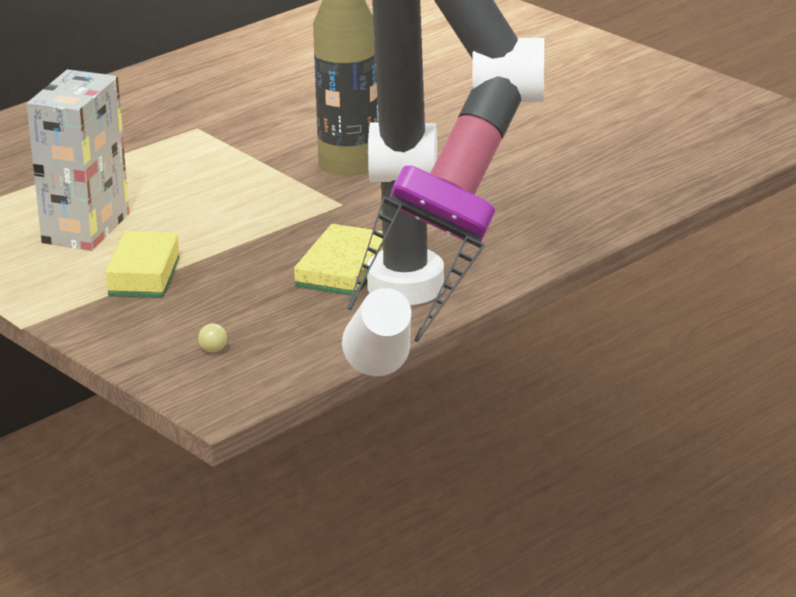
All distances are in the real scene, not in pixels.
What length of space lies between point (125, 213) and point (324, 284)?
1.012 ft

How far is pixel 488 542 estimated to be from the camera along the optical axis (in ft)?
10.426

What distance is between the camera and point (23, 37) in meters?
3.213

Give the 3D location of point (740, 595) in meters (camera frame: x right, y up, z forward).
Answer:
(0.457, -0.396, 3.059)

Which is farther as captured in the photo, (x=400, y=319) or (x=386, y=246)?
(x=386, y=246)

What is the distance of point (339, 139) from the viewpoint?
9.169 ft

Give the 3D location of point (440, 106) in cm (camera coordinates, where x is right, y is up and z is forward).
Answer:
(5.5, 25.0, 299.4)

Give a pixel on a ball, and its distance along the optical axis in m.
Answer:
(212, 337), 2.425 m

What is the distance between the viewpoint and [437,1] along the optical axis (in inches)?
89.41

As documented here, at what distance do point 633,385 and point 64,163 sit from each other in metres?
1.225

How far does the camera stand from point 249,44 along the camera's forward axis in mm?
3192

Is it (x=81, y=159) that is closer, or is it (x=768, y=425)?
(x=81, y=159)

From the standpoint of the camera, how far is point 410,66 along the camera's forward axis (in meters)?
2.367

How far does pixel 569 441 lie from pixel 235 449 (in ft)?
3.838

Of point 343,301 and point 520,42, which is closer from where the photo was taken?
point 520,42

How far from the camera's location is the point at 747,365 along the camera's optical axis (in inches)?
141.12

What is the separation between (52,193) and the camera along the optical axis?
2.633m

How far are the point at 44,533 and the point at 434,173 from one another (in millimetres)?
1190
